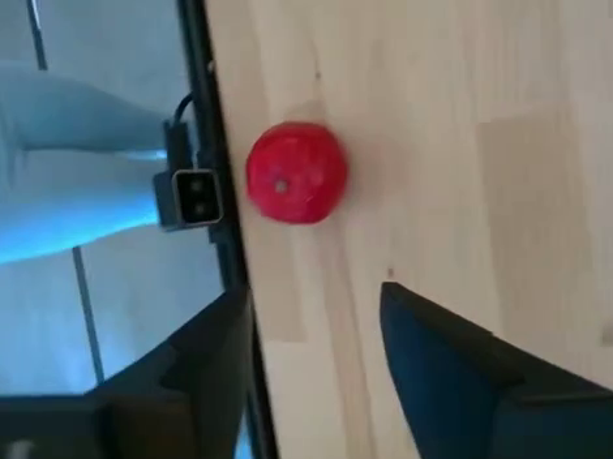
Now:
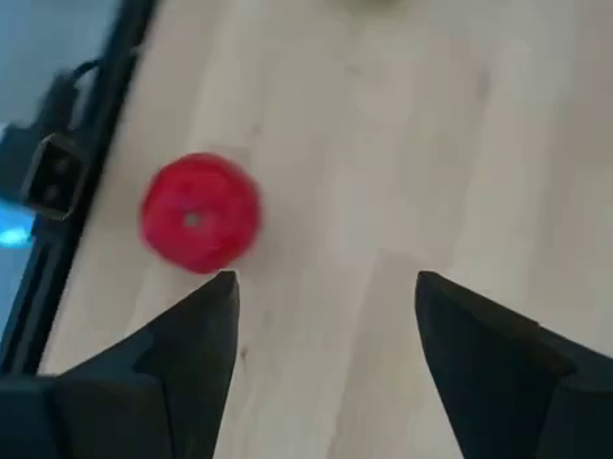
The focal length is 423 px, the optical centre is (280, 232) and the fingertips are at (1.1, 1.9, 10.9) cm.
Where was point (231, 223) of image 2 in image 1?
[318, 172]
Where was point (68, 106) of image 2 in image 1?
[184, 140]
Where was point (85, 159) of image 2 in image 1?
[212, 171]
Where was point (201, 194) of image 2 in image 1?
[280, 163]
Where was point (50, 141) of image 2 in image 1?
[179, 174]
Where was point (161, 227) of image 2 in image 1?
[266, 201]
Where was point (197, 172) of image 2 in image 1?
[273, 146]
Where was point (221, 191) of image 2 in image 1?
[295, 152]
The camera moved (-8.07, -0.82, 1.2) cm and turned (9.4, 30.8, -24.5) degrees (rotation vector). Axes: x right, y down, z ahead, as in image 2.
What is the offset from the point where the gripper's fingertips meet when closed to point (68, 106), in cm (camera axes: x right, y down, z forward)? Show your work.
Same point in image 1: (184, 140)
Lens distortion: small
With the camera's turn undone = (184, 140) rotated by (-9.4, -30.8, 24.5) degrees = (-51, 98)
Shift in x = -51 - 68 = -119 px
Pixels from centre = -51 - 280 = -331 px
Depth = (focal length * move right - pixels from centre * move ahead) / shift = (423 * (-8.07) - (-331) * 1.2) / (-119) = (-3413.61 - (-397.2)) / (-119) = -3016.41 / (-119) = 25.3 cm
Right of the camera = (x - centre x) * depth / focal length = (68 - 280) * 25.3 / 423 = -12.7 cm
Down from the camera = (y - centre y) * depth / focal length = (106 - 232) * 25.3 / 423 = -7.5 cm
From the fingertips = (right, down, depth) - fingertips = (-12.7, -7.5, 25.3) - (1.1, 1.9, 10.9) = (-13.8, -9.4, 14.4) cm
Between the fingers? no
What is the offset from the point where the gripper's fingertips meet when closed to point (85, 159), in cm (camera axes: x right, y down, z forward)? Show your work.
Same point in image 1: (212, 171)
Lens distortion: small
With the camera's turn undone = (212, 171) rotated by (-9.4, -30.8, 24.5) degrees = (-33, 149)
Shift in x = -33 - 85 = -118 px
Pixels from centre = -33 - 280 = -313 px
Depth = (focal length * move right - pixels from centre * move ahead) / shift = (423 * (-8.07) - (-313) * 1.2) / (-118) = (-3413.61 - (-375.6)) / (-118) = -3038.01 / (-118) = 25.7 cm
Right of the camera = (x - centre x) * depth / focal length = (85 - 280) * 25.7 / 423 = -11.8 cm
Down from the camera = (y - centre y) * depth / focal length = (159 - 232) * 25.7 / 423 = -4.4 cm
From the fingertips = (right, down, depth) - fingertips = (-11.8, -4.4, 25.7) - (1.1, 1.9, 10.9) = (-12.9, -6.3, 14.8) cm
Between the fingers? no
